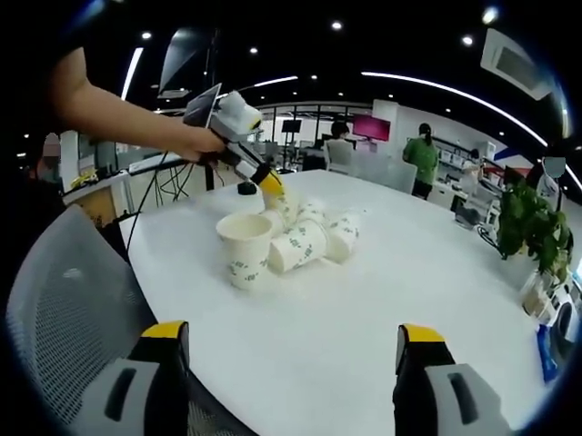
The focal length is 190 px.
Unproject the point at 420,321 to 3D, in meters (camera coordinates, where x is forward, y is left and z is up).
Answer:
(0.215, -0.191, -0.131)

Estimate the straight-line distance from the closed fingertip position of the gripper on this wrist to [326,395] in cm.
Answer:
10.6

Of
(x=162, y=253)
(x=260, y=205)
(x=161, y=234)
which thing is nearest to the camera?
(x=162, y=253)

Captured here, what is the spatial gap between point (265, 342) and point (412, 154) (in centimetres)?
248.7

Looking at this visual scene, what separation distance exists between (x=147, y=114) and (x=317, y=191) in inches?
25.75

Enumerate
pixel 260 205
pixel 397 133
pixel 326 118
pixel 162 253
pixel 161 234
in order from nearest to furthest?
pixel 162 253 < pixel 161 234 < pixel 260 205 < pixel 397 133 < pixel 326 118

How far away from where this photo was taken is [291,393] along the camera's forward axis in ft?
0.445

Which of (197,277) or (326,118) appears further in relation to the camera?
(326,118)

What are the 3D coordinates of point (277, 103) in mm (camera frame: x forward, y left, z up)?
(4950, 422, 4022)

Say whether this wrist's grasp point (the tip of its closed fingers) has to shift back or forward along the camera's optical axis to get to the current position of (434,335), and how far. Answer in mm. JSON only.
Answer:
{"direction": "back", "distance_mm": 56}

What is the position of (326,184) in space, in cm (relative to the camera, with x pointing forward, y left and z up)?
(88.2, -16.4, 22.7)

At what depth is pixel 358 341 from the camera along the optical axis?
194 mm

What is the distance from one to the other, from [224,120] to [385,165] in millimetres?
1036

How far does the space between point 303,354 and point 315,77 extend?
14.680ft

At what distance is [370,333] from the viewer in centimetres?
20.4

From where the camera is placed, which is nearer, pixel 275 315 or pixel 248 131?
pixel 275 315

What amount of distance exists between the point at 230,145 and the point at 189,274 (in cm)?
21.8

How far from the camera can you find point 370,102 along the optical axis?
3.893 m

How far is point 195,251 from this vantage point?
331 mm

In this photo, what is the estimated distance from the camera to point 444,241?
1.521 feet

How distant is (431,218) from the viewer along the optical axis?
0.643 meters

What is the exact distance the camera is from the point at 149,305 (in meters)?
0.200

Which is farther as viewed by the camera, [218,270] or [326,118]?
[326,118]

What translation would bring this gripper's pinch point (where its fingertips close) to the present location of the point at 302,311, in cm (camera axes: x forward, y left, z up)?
(10.8, -0.3, -4.7)

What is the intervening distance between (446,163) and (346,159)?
10.748 ft

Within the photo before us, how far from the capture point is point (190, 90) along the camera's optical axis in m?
3.546

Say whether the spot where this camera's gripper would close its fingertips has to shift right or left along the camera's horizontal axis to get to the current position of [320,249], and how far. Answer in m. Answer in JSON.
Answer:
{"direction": "right", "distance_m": 0.035}
